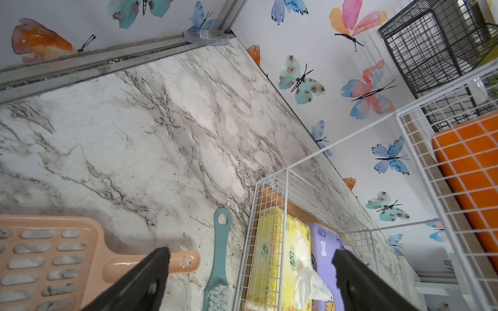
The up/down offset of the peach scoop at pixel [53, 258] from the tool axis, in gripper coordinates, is 0.051 meters down.
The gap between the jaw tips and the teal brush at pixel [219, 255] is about 0.176 meters.
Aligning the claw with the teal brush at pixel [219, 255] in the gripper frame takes 0.044 meters left and 0.138 meters down.
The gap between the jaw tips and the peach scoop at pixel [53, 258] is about 0.180 meters.
